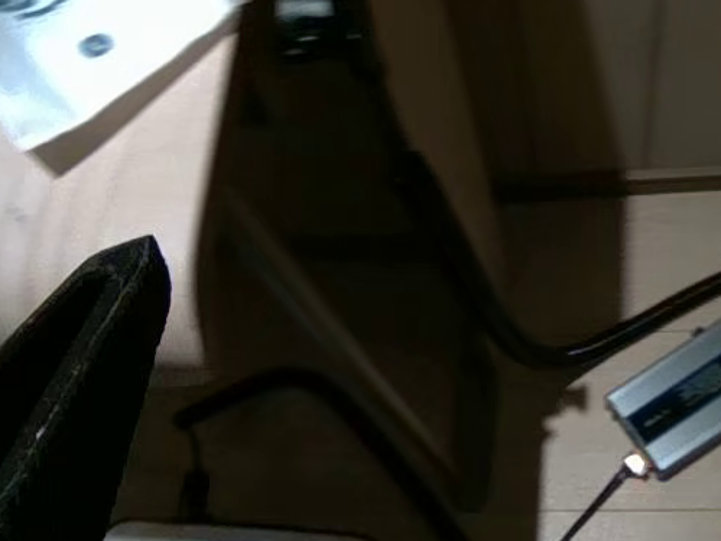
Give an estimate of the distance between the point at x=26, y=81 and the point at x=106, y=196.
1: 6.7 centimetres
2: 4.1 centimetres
1: 6.7 centimetres
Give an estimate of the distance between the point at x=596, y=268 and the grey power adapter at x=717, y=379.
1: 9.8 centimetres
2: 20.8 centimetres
2: 20.8 centimetres
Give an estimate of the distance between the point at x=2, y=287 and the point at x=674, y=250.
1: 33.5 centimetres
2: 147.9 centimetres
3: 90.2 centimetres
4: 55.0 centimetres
3: 90.2 centimetres
